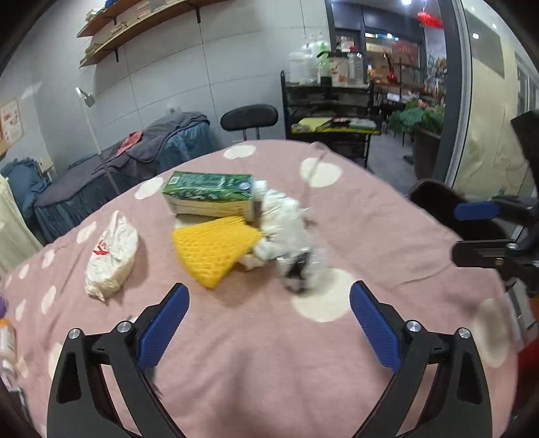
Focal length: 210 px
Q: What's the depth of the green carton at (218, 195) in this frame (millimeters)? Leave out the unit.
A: 238
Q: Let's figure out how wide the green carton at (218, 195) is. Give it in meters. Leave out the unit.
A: 0.054
